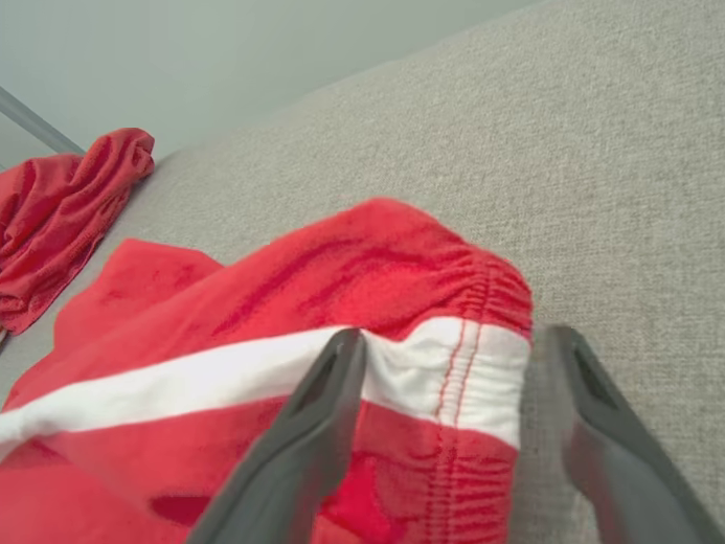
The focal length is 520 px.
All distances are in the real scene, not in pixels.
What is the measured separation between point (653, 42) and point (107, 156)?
41.5cm

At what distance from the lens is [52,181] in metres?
0.42

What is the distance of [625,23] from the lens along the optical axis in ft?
0.68

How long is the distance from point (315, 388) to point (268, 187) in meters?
0.23

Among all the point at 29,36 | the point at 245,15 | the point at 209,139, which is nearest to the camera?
the point at 209,139

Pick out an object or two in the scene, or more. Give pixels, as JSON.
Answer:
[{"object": "waistband", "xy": [490, 387]}]

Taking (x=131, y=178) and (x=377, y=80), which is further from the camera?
(x=131, y=178)

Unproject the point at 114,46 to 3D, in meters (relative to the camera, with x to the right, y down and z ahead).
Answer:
(-0.353, -0.323, 0.802)

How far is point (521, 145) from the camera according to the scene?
0.19 m

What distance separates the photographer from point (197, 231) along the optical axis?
1.069ft

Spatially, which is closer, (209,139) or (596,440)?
(596,440)

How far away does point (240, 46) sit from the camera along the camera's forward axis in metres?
0.73

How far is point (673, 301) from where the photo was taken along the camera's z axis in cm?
12.1

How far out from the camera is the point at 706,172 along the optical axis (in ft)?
0.45

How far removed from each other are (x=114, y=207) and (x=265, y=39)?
1.229ft

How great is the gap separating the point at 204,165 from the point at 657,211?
1.096 ft

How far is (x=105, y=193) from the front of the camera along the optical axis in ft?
1.43

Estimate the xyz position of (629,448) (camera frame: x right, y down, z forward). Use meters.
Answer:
(0.039, 0.026, 0.069)
